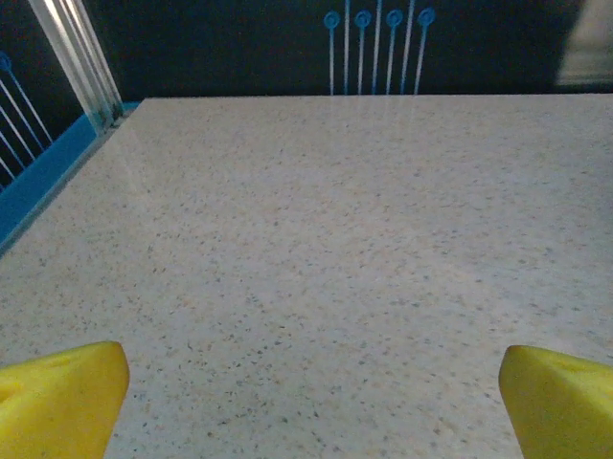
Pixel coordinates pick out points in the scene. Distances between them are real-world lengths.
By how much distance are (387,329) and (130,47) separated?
0.480 meters

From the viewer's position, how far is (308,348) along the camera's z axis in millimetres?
229

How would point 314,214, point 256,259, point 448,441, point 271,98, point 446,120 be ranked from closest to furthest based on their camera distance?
point 448,441 → point 256,259 → point 314,214 → point 446,120 → point 271,98

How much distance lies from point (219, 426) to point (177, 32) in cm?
45.7

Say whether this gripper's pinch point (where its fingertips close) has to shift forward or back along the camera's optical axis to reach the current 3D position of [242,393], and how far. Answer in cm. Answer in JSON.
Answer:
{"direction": "forward", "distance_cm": 11.8}

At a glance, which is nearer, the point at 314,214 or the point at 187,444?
the point at 187,444

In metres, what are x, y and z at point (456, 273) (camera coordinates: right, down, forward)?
(0.107, 0.032, 0.265)

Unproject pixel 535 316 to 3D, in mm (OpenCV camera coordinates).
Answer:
(147, 56, 236)

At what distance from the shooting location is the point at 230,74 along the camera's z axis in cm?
49.6

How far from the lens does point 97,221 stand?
12.87 inches

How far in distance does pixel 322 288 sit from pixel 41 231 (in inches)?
9.92

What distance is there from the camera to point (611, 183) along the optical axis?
328 mm

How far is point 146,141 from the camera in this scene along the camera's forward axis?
42.7cm

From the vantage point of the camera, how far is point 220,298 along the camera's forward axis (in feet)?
0.851

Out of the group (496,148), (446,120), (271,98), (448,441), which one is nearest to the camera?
(448,441)

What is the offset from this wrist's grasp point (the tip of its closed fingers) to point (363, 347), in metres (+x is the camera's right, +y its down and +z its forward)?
(0.034, 0.038, 0.135)

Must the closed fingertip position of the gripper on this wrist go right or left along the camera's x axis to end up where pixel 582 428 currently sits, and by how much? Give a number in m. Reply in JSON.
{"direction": "right", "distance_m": 0.048}

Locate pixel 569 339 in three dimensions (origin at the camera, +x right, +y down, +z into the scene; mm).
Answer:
(159, 67, 224)

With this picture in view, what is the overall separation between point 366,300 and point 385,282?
0.021m

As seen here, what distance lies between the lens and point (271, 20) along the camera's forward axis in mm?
447

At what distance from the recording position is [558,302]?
243 millimetres

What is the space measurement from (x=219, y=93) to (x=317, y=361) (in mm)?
416

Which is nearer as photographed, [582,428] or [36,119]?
[582,428]

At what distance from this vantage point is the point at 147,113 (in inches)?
18.87

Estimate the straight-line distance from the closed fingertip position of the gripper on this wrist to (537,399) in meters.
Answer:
0.050

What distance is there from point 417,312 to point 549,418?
172 mm

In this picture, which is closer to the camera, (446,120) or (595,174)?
(595,174)
